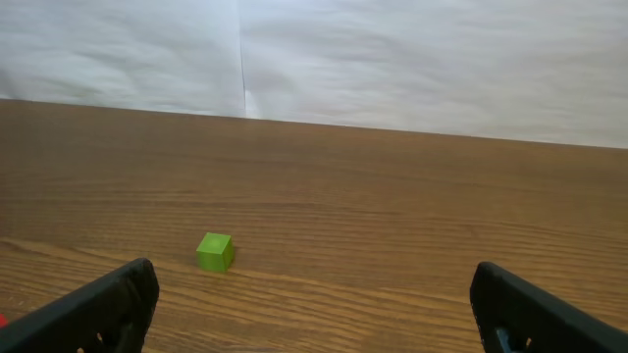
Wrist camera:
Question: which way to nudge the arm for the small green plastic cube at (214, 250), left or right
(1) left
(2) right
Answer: (1) left

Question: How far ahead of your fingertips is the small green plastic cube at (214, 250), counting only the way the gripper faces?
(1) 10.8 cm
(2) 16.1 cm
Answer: (2) 16.1 cm

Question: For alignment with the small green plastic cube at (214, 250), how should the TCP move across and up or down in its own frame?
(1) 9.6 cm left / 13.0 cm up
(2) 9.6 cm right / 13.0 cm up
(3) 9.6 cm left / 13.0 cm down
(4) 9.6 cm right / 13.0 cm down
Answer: (3) 9.6 cm left / 13.0 cm down

